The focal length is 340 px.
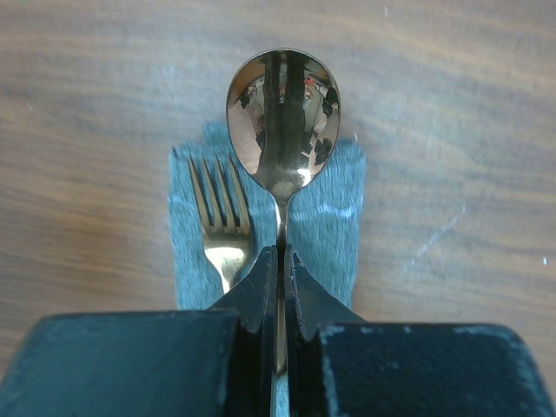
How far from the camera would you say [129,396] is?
1.16 inches

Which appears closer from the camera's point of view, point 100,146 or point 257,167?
point 257,167

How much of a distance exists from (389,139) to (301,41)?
6.4 cm

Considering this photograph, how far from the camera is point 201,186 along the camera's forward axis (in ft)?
0.48

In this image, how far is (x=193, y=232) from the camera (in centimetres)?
16.1

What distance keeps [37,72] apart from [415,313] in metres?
0.24

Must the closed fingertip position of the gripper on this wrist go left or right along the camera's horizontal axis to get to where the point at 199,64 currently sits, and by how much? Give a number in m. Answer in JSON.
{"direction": "left", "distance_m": 0.041}

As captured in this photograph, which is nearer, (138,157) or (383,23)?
(383,23)

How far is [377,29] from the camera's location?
158 millimetres

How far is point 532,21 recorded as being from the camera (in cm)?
15.3

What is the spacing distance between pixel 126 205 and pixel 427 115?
6.46 inches

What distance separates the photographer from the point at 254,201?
148 millimetres

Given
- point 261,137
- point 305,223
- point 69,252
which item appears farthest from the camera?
point 69,252

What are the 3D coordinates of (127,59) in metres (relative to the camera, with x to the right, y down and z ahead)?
(-0.079, -0.077, 0.169)

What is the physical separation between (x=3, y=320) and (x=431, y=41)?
0.29 metres

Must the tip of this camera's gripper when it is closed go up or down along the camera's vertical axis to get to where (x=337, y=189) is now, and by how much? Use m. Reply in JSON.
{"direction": "up", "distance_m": 0.028}

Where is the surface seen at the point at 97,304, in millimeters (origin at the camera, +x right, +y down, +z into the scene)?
(-112, 54, 203)

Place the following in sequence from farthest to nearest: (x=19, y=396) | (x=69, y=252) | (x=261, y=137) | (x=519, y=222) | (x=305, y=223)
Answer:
(x=69, y=252), (x=519, y=222), (x=305, y=223), (x=261, y=137), (x=19, y=396)

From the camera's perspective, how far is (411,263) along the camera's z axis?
0.601ft

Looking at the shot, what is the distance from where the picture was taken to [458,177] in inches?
6.74

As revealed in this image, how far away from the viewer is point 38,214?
0.19m

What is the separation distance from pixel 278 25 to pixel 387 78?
0.06 meters

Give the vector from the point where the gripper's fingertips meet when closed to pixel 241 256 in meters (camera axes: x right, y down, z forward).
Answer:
(-0.019, 0.002, 0.012)

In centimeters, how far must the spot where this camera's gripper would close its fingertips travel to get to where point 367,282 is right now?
6.4

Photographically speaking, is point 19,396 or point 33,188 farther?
point 33,188

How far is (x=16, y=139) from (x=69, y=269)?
77 mm

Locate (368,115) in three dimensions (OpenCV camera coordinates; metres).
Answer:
(0.041, -0.048, 0.167)
